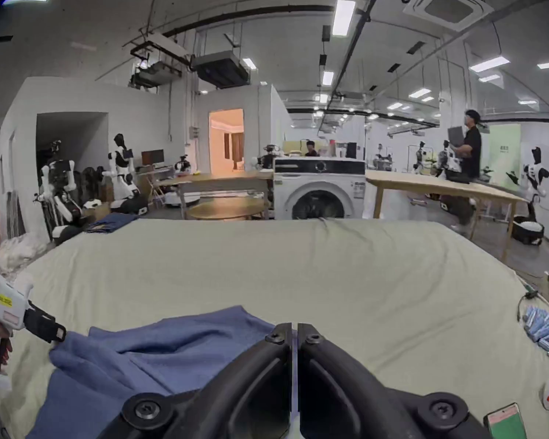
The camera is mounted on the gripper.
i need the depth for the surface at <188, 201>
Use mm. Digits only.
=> 3705
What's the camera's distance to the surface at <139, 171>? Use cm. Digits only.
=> 442.2
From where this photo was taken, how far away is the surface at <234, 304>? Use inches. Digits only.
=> 15.8
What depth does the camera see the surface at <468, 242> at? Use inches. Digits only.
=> 24.2
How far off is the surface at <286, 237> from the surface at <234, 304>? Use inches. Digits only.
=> 15.0
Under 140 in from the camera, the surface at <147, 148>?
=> no
